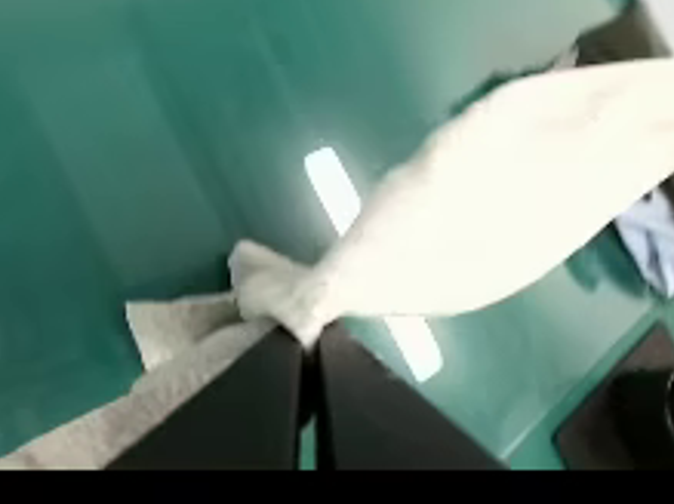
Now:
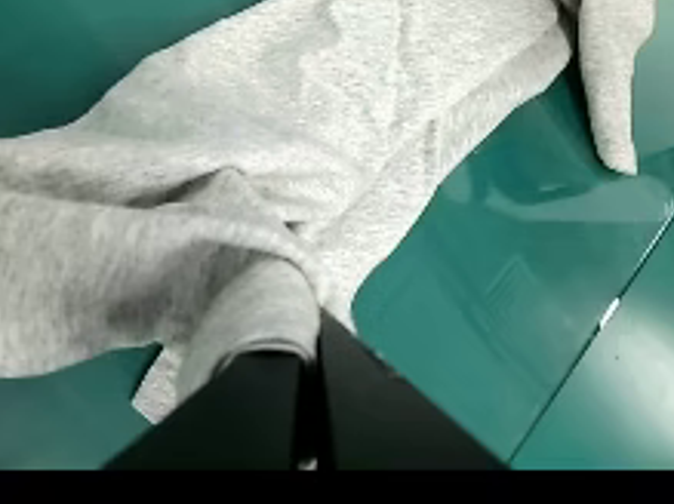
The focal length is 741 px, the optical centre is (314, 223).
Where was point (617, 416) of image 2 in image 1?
out of view
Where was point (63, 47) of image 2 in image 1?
[133, 233]
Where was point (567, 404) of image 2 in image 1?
out of view
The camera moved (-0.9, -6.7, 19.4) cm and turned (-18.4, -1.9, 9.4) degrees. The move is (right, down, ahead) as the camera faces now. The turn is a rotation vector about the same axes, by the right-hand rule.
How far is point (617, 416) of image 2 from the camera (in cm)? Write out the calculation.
Same point in image 1: out of view, so can't triangulate
Depth by eye ~ 54.0 cm
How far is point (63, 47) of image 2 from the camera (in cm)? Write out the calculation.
Same point in image 1: (133, 233)
Lens distortion: small
Corrected for the turn = (133, 233) rotated by (18.4, 1.9, -9.4) degrees = (136, 19)
Disparity in x = 136 - 63 = 73 px
Pixels from centre = 136 - 314 = -178 px
Depth = (focal length * move right - pixels from centre * move ahead) / disparity = (741 * (-0.9) - (-178) * 19.4) / 73 = (-666.9 - (-3453.2)) / 73 = 2786.3 / 73 = 38.2 cm
